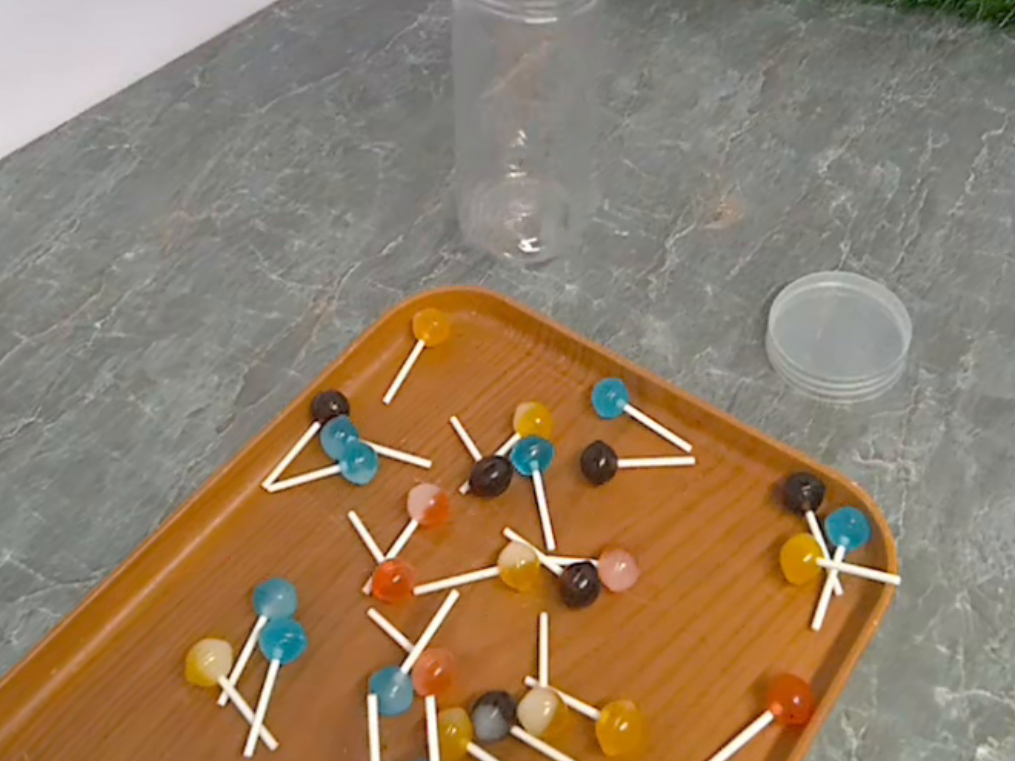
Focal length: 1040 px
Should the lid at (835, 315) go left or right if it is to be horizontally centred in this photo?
left
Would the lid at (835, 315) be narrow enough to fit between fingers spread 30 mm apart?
nope
